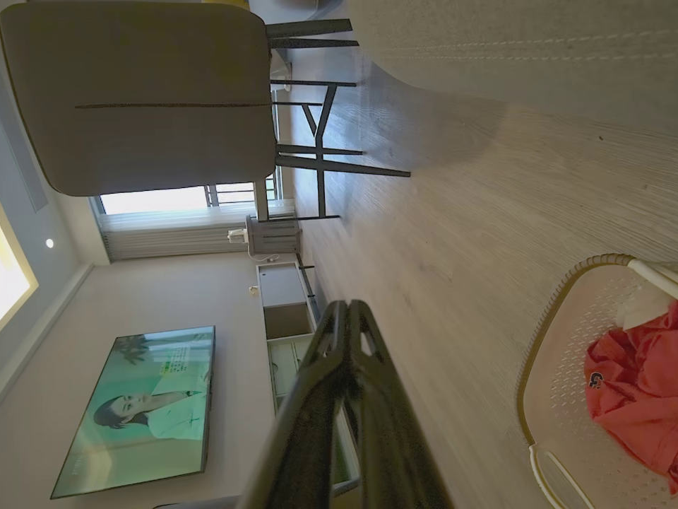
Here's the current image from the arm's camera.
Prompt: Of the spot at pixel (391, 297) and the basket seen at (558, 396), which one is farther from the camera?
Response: the spot at pixel (391, 297)

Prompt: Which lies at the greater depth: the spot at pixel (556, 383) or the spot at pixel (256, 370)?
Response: the spot at pixel (256, 370)

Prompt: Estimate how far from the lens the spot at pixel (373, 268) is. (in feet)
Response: 5.0 ft

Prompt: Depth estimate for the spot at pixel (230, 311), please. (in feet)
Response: 10.2 ft

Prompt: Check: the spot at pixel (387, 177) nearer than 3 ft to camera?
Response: nope

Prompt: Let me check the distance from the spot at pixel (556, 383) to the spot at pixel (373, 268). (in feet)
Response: 3.6 ft

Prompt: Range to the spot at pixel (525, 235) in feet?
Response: 2.1 ft

